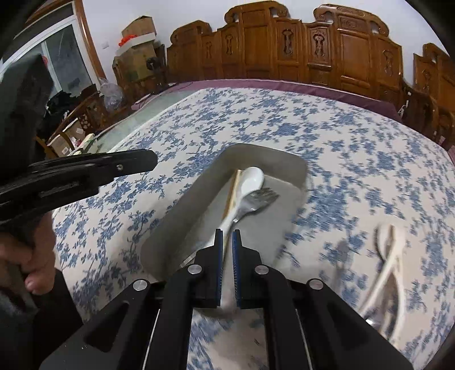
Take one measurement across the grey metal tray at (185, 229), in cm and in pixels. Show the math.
Actual span ≈ 13.2 cm
Edges: (191, 186), (274, 258)
Span in pixels = sqrt((274 - 191)^2 + (258 - 186)^2) = 110 px
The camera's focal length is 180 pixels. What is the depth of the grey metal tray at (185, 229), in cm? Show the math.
Distance = focal length * actual span / span in pixels = 180 * 13.2 / 110 = 21.6 cm
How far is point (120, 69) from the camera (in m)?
1.255
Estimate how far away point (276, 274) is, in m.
0.076
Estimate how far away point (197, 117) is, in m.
0.480
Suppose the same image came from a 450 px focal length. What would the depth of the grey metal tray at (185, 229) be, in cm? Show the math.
Distance = focal length * actual span / span in pixels = 450 * 13.2 / 110 = 54.0 cm
